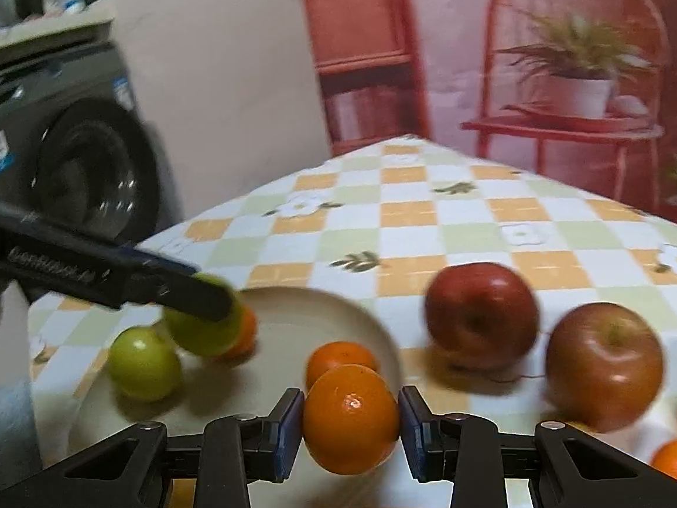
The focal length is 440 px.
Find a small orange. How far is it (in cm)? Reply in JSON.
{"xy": [349, 410], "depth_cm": 13.0}
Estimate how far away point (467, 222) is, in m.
0.398
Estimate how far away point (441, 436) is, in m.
0.103
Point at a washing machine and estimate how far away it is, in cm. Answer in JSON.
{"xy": [67, 148], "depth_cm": 90.3}
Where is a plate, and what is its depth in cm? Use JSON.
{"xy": [298, 320], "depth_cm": 29.3}
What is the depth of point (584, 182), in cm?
83.2
